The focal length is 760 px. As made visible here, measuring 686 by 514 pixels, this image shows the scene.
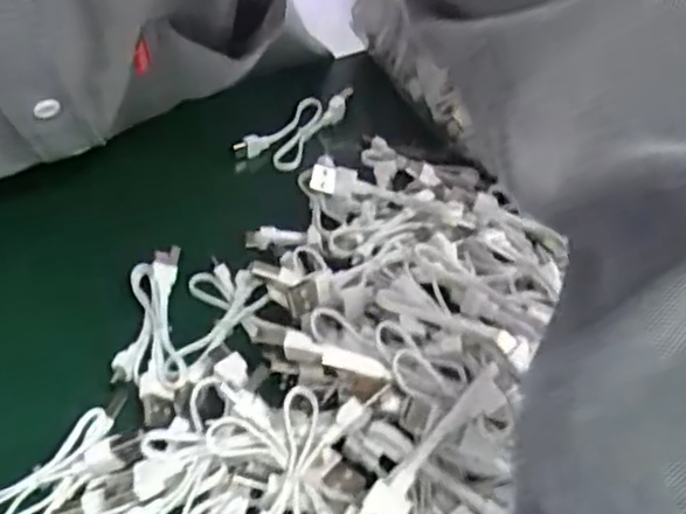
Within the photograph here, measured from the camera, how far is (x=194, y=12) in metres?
0.30

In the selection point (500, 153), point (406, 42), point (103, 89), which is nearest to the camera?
point (500, 153)

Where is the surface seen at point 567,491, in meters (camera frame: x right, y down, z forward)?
(0.046, 0.049, 0.161)

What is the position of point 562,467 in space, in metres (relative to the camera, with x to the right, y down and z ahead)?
(0.046, 0.044, 0.163)

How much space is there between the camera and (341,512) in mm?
261

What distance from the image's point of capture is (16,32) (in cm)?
26.8

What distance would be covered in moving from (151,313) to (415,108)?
0.651ft

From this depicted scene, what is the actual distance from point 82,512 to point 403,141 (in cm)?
27.3

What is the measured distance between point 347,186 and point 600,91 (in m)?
0.21

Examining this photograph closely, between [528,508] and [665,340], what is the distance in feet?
0.18

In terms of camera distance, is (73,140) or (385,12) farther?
(385,12)

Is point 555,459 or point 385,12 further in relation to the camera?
point 385,12

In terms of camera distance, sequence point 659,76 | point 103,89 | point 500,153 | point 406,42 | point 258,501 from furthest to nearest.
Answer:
point 406,42 > point 103,89 > point 258,501 > point 500,153 > point 659,76

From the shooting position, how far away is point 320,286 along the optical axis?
0.31 metres

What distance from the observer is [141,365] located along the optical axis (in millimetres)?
318

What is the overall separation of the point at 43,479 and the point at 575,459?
198 mm

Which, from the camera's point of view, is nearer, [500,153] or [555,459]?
[555,459]

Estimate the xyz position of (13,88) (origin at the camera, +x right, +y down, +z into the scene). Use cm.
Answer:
(-12.8, -6.6, 28.9)

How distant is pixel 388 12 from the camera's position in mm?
444

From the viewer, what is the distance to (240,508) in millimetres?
269

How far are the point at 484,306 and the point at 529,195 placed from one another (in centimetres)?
13.4

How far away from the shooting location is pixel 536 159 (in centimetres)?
17.7

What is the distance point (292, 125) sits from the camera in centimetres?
43.2
